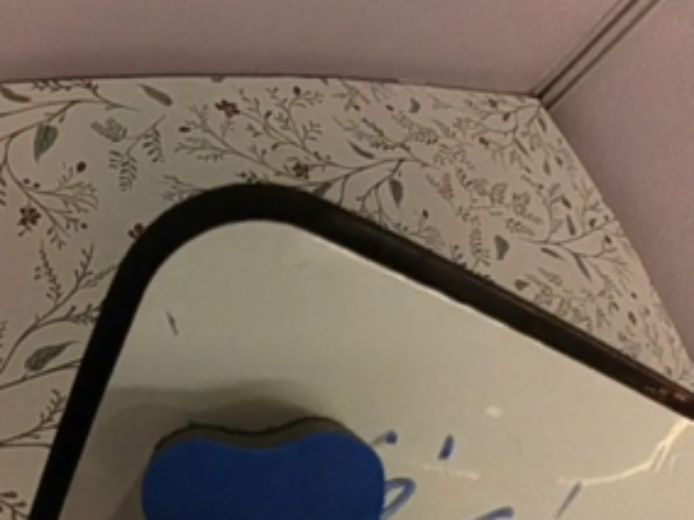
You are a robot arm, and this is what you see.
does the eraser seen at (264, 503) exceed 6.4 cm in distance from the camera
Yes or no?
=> yes
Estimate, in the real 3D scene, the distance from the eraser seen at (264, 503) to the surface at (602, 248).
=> 65.5 cm
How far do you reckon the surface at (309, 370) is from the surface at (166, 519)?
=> 3.4 cm
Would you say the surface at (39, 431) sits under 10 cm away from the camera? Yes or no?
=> no
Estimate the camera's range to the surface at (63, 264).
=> 31.1 cm
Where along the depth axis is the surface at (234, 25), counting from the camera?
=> 44.2 cm
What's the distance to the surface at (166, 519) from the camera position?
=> 7.8 cm
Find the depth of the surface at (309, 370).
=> 9.7 cm
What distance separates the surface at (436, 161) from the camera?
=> 55.5 cm
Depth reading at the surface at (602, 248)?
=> 65.5 cm
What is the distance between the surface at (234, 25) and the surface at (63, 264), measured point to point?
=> 24.1 cm
